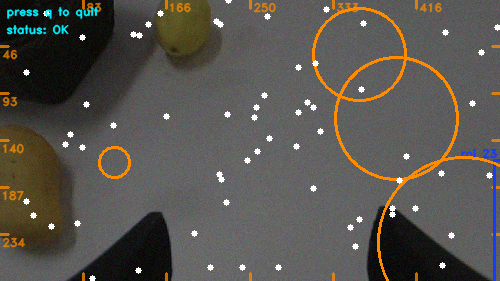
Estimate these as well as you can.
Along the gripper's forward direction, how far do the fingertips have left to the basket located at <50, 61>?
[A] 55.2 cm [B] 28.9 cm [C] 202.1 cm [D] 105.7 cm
[B] 28.9 cm
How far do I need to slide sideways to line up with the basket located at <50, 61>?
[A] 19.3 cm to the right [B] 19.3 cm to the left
[B] 19.3 cm to the left
